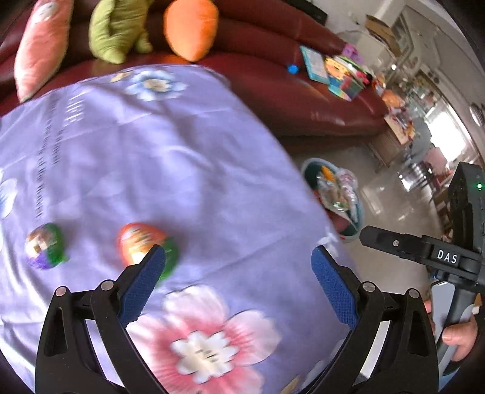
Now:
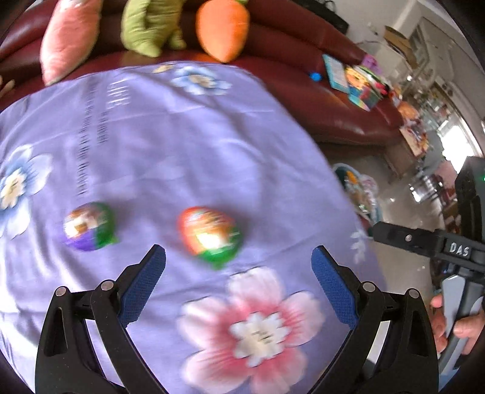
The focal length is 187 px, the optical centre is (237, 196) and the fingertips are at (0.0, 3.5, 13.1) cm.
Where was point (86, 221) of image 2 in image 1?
[38, 243]
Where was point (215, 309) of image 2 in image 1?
[153, 327]
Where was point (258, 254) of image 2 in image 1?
[196, 271]
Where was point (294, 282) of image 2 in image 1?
[240, 299]
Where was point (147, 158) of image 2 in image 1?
[92, 175]
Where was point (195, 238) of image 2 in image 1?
[130, 257]
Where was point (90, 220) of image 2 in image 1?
[41, 242]
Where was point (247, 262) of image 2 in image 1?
[183, 280]
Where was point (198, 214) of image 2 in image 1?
[130, 232]
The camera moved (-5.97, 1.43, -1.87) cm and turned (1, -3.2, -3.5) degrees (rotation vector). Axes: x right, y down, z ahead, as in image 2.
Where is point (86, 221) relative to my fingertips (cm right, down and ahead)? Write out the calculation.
In image 1: (38, 243)
Lens distortion: too large to triangulate
Depth by eye ≈ 13.2 cm
Right of the camera ≈ -14.2 cm
Down from the camera ≈ 2.3 cm
From the fingertips = (right, down, depth) - fingertips = (-14.2, 2.3, 13.2) - (0.0, 3.5, 13.1) = (-14.2, -1.2, 0.1) cm
Is that point where the fingertips would close? no
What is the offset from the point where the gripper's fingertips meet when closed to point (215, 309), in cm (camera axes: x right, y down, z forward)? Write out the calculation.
In image 1: (153, 327)
Lens distortion: too large to triangulate
Depth by eye ≈ 15.4 cm
Right of the camera ≈ -2.1 cm
Down from the camera ≈ 10.8 cm
From the fingertips = (right, down, depth) - fingertips = (-2.1, 10.8, 15.4) - (0.0, 3.5, 13.1) = (-2.1, 7.3, 2.3) cm
Is that point where the fingertips would close? no
